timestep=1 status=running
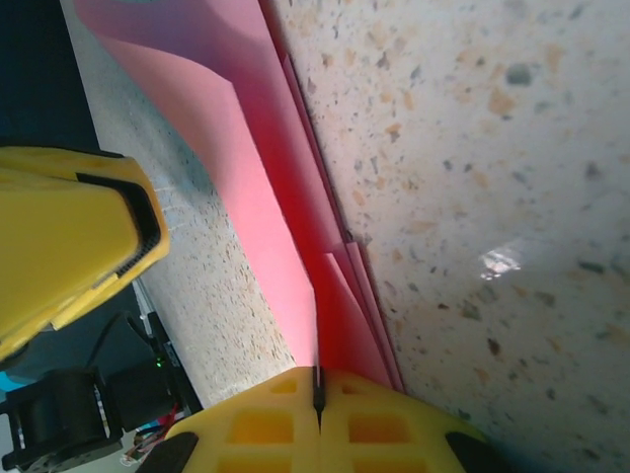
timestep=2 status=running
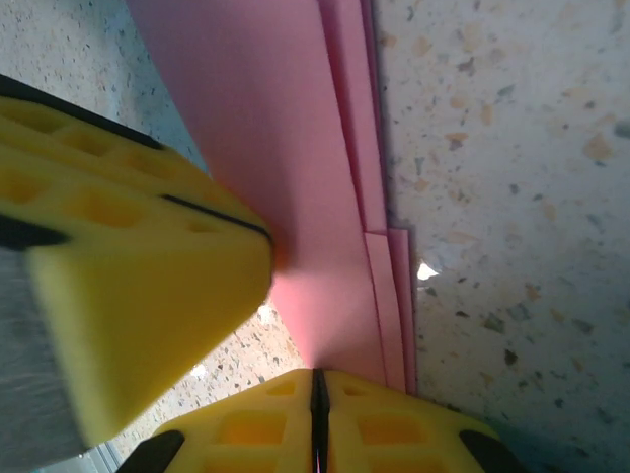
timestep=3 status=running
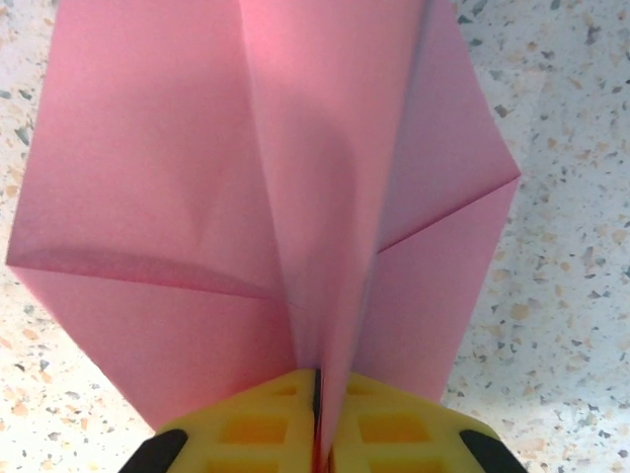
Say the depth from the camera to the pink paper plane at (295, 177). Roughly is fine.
The camera's distance to the pink paper plane at (295, 177) comes out to 85 millimetres.
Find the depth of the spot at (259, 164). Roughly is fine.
Looking through the camera, the spot at (259, 164) is about 84 millimetres away.
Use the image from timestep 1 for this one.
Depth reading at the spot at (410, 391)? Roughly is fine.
Relative to the camera, the spot at (410, 391) sits at a depth of 75 millimetres.
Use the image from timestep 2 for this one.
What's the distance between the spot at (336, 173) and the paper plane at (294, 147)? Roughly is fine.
The direct distance between the spot at (336, 173) and the paper plane at (294, 147) works out to 12 millimetres.
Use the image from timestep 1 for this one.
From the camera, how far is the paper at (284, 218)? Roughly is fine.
Relative to the camera, the paper at (284, 218) sits at a depth of 89 millimetres.
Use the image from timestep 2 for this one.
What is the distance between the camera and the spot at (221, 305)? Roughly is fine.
The spot at (221, 305) is at a depth of 68 millimetres.
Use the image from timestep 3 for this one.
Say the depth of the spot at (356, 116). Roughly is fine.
The distance between the lens and the spot at (356, 116) is 82 millimetres.
